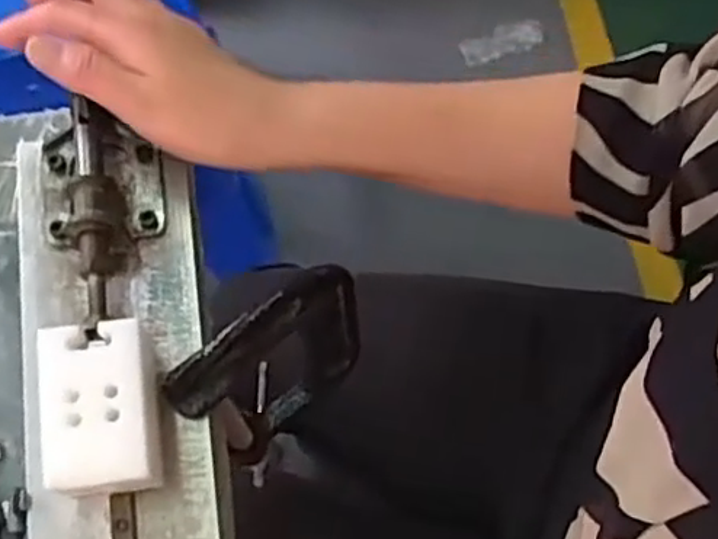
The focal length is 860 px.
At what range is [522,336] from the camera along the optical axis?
59.6 centimetres

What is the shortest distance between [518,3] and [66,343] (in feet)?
5.87

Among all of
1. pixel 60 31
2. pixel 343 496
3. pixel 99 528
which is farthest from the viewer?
pixel 343 496

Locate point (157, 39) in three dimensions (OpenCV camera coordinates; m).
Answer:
(-0.090, -0.102, 0.399)

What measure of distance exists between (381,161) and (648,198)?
0.13 metres

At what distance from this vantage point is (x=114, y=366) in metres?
0.35

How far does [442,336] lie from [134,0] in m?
0.31

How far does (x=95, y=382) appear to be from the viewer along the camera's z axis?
350 mm

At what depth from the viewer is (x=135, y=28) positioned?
40.2cm

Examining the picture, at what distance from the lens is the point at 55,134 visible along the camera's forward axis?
1.455 feet

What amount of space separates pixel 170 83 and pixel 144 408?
144 mm

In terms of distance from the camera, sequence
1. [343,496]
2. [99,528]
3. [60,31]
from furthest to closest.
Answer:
[343,496], [60,31], [99,528]

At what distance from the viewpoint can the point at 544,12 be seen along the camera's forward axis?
6.457ft

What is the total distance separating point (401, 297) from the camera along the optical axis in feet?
2.08

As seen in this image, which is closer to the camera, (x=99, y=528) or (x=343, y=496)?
(x=99, y=528)

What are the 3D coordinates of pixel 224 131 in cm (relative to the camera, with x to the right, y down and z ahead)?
(-6.1, -6.2, 39.8)

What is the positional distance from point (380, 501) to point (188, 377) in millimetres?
243

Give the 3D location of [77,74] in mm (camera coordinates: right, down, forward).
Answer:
(-125, -86, 396)

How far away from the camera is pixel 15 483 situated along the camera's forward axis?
1.280 ft

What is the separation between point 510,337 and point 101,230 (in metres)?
0.31

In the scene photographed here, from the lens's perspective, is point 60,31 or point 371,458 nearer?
point 60,31

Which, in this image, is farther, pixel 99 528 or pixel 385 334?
pixel 385 334

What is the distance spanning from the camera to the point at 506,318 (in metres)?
0.60
